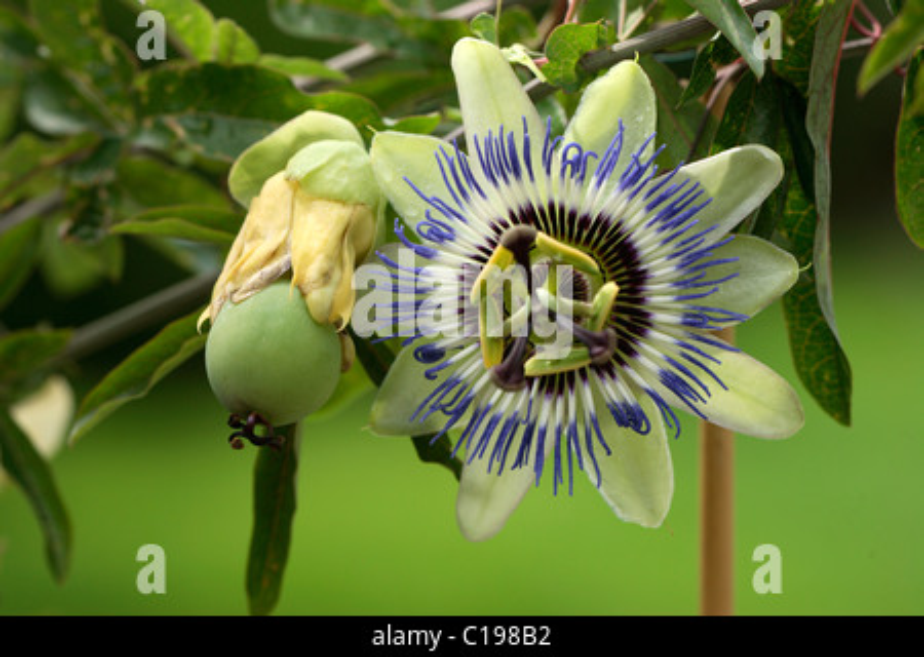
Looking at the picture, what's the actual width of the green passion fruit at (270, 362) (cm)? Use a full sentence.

Edge to edge, the green passion fruit at (270, 362) spans 2.3 centimeters.

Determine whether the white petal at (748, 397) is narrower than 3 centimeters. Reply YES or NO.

YES.

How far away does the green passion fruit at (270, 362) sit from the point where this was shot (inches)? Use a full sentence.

The green passion fruit at (270, 362) lies at roughly 11.1 inches from the camera.

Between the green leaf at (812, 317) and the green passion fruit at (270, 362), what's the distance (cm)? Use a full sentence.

The actual distance between the green leaf at (812, 317) and the green passion fruit at (270, 362) is close to 10.4 centimeters.

